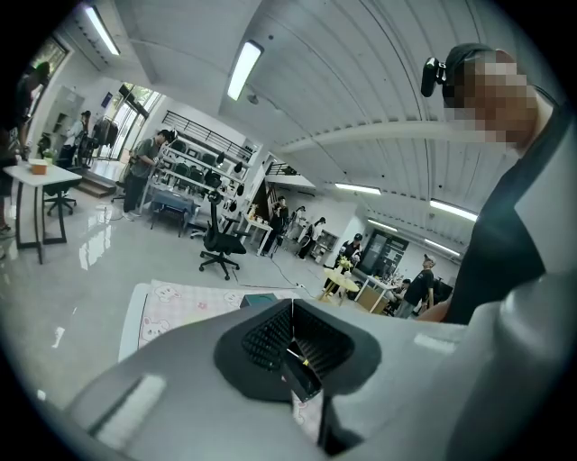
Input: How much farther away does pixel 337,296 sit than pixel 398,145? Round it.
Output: 130 cm
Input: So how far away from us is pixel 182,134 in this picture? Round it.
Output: 202 cm
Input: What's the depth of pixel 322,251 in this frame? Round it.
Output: 484 cm
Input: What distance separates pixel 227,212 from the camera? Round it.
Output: 283 cm
